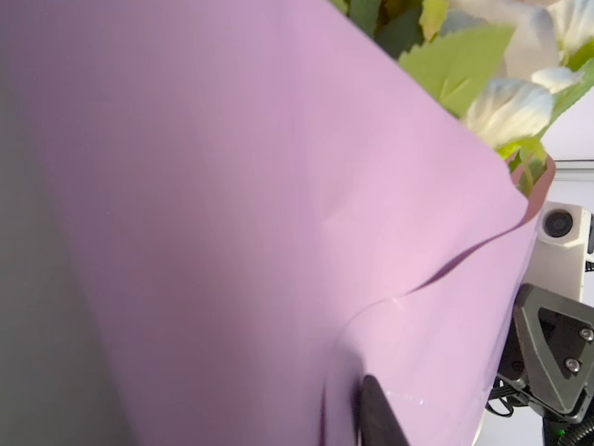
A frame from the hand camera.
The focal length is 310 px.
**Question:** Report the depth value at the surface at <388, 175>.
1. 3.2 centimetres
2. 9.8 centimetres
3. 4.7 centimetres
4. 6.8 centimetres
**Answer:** 4

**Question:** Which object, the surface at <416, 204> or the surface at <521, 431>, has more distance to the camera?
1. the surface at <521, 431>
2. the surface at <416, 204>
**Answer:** 1

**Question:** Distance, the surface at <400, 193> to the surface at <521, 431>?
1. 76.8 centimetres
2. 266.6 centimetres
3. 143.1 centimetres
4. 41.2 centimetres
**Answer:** 1

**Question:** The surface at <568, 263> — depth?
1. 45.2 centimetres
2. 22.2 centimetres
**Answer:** 2

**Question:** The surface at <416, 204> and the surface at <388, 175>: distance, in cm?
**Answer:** 1.3 centimetres.

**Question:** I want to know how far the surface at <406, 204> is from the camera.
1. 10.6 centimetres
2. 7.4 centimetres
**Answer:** 2

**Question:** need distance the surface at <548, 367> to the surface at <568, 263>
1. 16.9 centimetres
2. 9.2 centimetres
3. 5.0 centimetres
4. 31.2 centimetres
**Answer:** 2

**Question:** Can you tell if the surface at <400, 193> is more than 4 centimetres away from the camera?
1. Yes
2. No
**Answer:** 1

